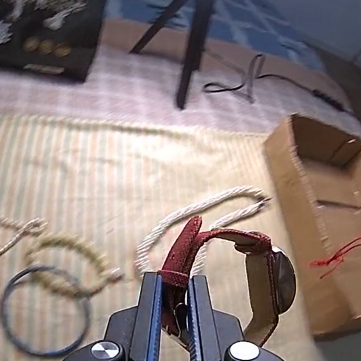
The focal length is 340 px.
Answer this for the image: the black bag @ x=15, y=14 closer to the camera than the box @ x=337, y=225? Yes.
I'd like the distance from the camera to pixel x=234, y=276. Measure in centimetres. I'd estimate 31.2 centimetres.
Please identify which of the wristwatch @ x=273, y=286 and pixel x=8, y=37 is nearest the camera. The wristwatch @ x=273, y=286 sits closer.
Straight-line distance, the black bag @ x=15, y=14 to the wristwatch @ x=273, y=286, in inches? Around 15.0 inches.
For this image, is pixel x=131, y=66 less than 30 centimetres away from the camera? No.
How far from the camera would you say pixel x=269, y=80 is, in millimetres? Roughly 589 millimetres from the viewpoint.
